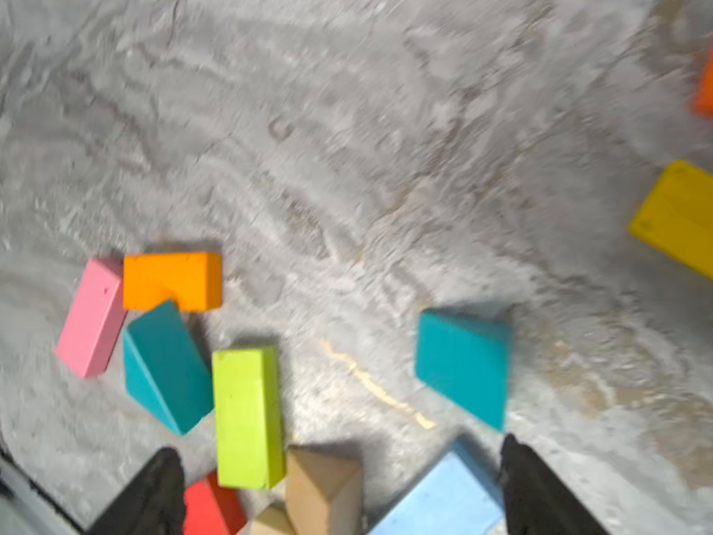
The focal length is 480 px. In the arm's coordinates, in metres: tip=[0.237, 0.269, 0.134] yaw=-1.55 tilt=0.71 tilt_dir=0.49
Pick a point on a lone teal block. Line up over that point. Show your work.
Lone teal block: at (462, 366)
Going straight down, the gripper lands at: (446, 379)
Gap right in the picture ≈ 0.008 m
Gap up in the picture ≈ 0.006 m
Picture right, in the arm's axes = (cos(yaw), sin(yaw)) = (cos(-1.55), sin(-1.55)) = (0.021, -1.000)
Picture up, in the arm's axes = (-sin(yaw), cos(yaw)) = (1.000, 0.021)
Move = gap right × picture right + gap up × picture up = 0.008 × (0.021, -1.000) + 0.006 × (1.000, 0.021) = (0.006, -0.008) m
Target = tip + move = (0.237, 0.269) + (0.006, -0.008) = (0.243, 0.261) m
Length of the move = √(0.006² + (-0.008)²) = 0.010 m
Lined up before the move (within 0.02 m)? 0.010 < 0.02, so yes
